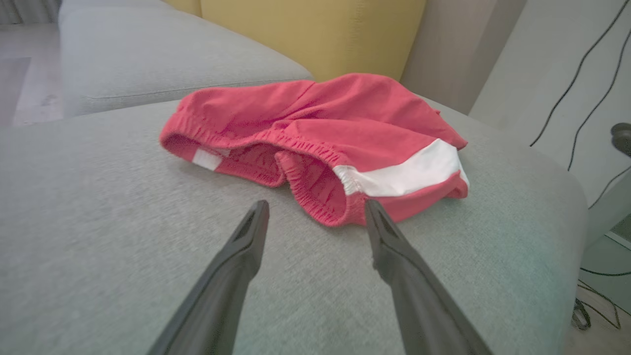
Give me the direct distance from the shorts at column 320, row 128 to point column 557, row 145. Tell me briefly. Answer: approx 104.0 cm
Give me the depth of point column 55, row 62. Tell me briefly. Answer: 137.4 cm.
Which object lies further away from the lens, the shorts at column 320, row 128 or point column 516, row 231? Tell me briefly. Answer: Point column 516, row 231.
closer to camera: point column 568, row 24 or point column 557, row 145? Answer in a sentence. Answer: Point column 568, row 24 is in front.
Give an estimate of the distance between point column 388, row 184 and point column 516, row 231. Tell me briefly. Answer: Roughly 16.8 cm.
